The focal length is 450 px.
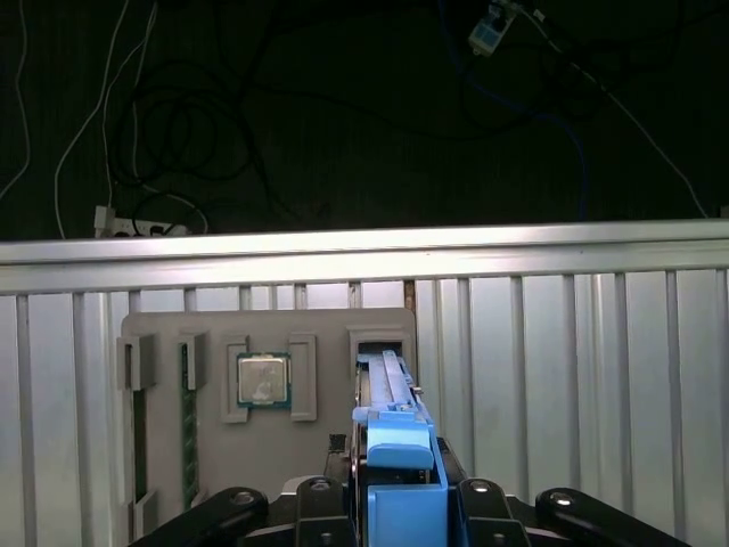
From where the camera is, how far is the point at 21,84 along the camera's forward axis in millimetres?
1145

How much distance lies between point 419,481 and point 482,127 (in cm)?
117.8

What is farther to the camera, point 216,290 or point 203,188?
point 203,188

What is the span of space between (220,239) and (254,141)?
91.0 centimetres

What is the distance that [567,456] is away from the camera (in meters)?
0.336

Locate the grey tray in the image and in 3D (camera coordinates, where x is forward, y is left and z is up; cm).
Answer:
(325, 325), at (32.0, 2.8, -3.2)

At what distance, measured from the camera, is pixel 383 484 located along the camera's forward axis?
12.3 cm

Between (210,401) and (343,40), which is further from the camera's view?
(343,40)

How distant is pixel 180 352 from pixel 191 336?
12 mm

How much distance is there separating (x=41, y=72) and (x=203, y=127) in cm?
43.9

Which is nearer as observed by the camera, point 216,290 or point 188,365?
point 188,365

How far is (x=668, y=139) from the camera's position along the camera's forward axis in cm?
118.9

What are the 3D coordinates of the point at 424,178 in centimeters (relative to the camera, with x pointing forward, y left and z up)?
(116.7, -15.5, 26.2)

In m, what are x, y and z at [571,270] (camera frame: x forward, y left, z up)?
(0.336, -0.155, 0.007)

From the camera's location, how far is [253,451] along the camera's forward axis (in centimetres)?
31.8

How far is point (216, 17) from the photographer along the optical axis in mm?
1151

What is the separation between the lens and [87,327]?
0.322 metres

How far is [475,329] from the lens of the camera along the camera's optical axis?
33.4cm
